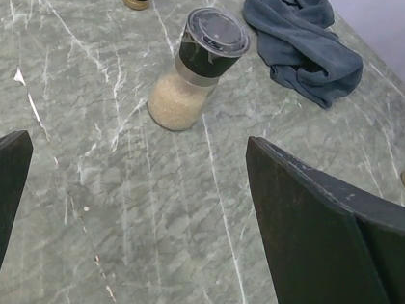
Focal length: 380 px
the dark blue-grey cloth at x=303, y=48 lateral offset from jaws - right: 0.206 m
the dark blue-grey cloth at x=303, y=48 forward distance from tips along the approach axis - 0.298 m
